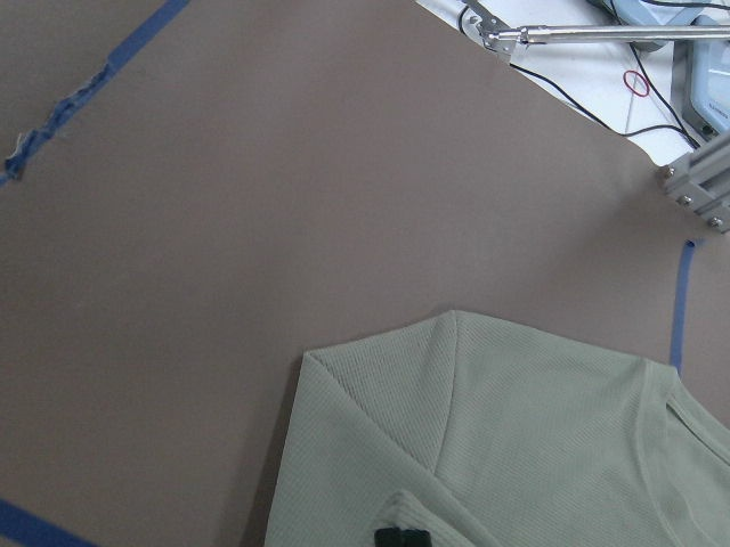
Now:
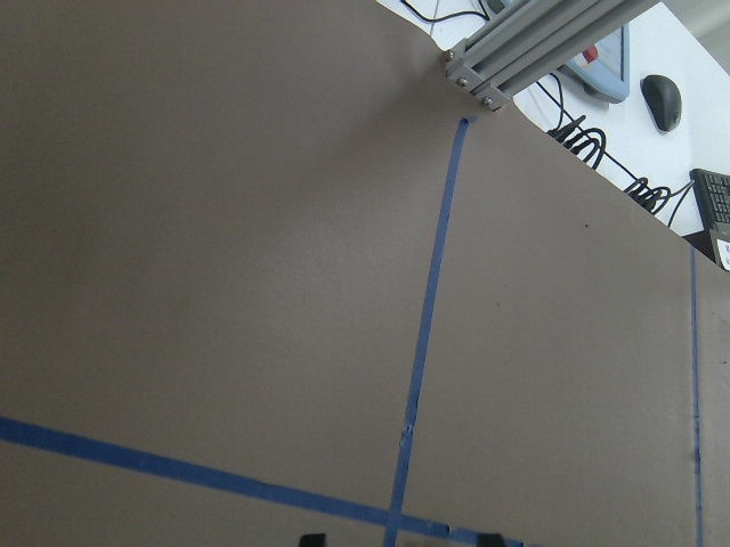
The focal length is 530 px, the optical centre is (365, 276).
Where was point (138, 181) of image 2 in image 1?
[348, 302]
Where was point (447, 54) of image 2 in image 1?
[666, 170]
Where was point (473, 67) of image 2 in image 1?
[701, 184]
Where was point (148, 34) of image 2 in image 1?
[366, 153]
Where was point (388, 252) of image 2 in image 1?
[611, 396]
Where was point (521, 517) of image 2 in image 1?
out of view
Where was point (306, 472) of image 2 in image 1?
out of view
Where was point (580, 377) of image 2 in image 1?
out of view
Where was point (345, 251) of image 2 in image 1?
[561, 391]
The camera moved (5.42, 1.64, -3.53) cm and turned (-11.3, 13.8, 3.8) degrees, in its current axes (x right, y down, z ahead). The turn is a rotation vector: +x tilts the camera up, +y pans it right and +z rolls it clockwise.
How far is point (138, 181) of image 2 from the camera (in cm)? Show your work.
Same point in image 1: (348, 302)
Lens distortion: small
With the camera's turn undone = (348, 302) rotated by (11.3, -13.8, -3.8) degrees = (214, 201)
Parallax in x = 214 - 138 = 76 px
Pixels from centre = 214 - 365 = -151 px
Depth = (focal length · move right - pixels from centre · move ahead) / parallax = (530 · 5.42 - (-151) · (-3.53)) / 76 = (2872.6 - 533.03) / 76 = 2339.57 / 76 = 30.8 cm
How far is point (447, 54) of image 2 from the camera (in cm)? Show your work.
Same point in image 1: (666, 170)
Lens distortion: small
With the camera's turn undone = (666, 170) rotated by (11.3, -13.8, -3.8) degrees = (517, 56)
Parallax in x = 517 - 447 = 70 px
Pixels from centre = 517 - 365 = 152 px
Depth = (focal length · move right - pixels from centre · move ahead) / parallax = (530 · 5.42 - 152 · (-3.53)) / 70 = (2872.6 - (-536.56)) / 70 = 3409.16 / 70 = 48.7 cm
